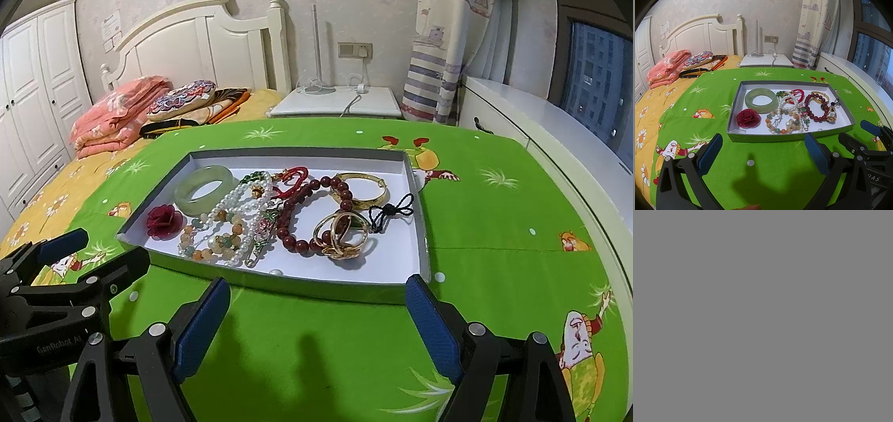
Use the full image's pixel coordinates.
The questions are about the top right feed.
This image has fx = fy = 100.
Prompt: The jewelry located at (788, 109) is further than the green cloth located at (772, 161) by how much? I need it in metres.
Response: 0.072 metres

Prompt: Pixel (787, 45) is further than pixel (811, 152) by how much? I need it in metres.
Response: 0.999 metres

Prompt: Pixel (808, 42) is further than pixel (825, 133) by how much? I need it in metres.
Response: 0.597 metres

